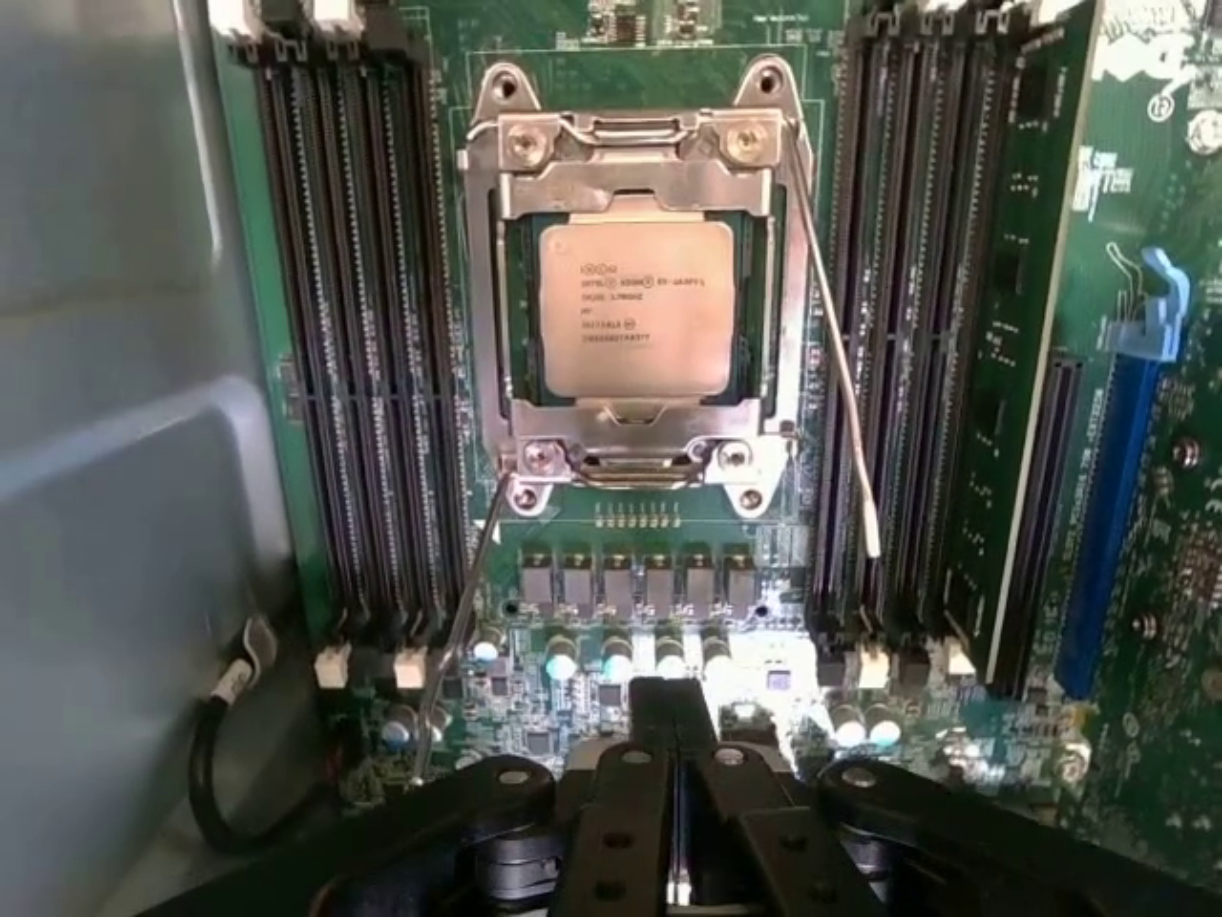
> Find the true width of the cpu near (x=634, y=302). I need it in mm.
43 mm
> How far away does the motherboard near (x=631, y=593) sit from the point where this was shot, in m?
0.191 m
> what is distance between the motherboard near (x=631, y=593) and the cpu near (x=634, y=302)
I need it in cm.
7.3 cm
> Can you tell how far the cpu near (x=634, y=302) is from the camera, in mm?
166 mm
